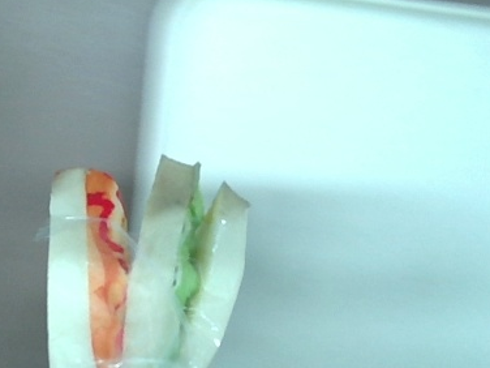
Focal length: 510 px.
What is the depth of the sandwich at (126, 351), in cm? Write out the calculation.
Actual span ≈ 4.1 cm
Opposite edges: (48, 351), (216, 351)
Span in the image = 216 − 48 = 168 px
Depth = focal length × actual span / span in the image = 510 × 4.1 / 168 = 12.4 cm
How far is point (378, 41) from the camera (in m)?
0.288
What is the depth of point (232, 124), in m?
0.296
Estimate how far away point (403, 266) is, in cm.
32.0
